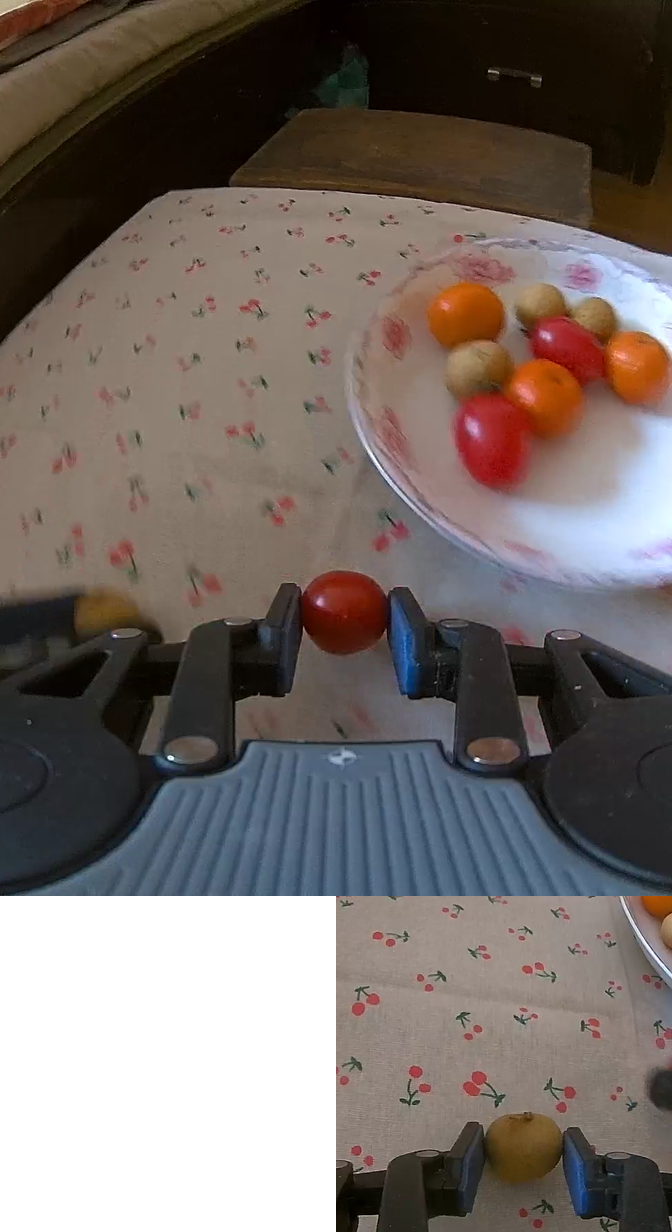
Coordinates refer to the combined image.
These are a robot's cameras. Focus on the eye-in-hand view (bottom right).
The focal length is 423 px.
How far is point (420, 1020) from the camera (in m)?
0.19
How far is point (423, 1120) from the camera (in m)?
0.17
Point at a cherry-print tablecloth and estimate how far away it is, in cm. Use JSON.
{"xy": [393, 975], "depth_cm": 19.7}
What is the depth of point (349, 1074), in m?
0.17
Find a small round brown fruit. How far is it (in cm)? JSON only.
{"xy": [523, 1153], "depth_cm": 14.4}
